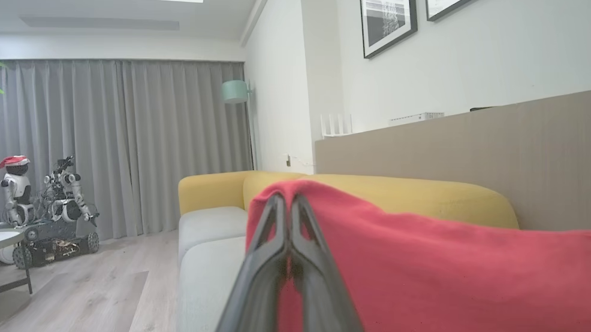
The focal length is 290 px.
Input: What depth would a depth sensor at the camera report for the spot at (242,42)? Tell me briefly.
Output: The camera sees the spot at (242,42) at a depth of 3.75 m.
Input: What depth would a depth sensor at the camera report for the spot at (361,141)? Tell me briefly.
Output: The camera sees the spot at (361,141) at a depth of 1.52 m.
Input: What depth would a depth sensor at the camera report for the spot at (460,171)? Tell me briefly.
Output: The camera sees the spot at (460,171) at a depth of 0.99 m.
Input: What depth would a depth sensor at the camera report for the spot at (513,134)? Tell me briefly.
Output: The camera sees the spot at (513,134) at a depth of 0.83 m.
Input: What depth would a depth sensor at the camera report for the spot at (350,123)? Tell me briefly.
Output: The camera sees the spot at (350,123) at a depth of 2.10 m.
Input: What depth would a depth sensor at the camera report for the spot at (14,188)? Tell me briefly.
Output: The camera sees the spot at (14,188) at a depth of 2.69 m.
Input: How far into the scene is the spot at (157,271), counting from the camera? Tell me briefly.
Output: The camera is separated from the spot at (157,271) by 2.17 m.
Input: Give an estimate of the distance between the spot at (157,271) and the spot at (361,141). Tell me briefly.
Output: Straight-line distance, the spot at (157,271) to the spot at (361,141): 1.80 m.
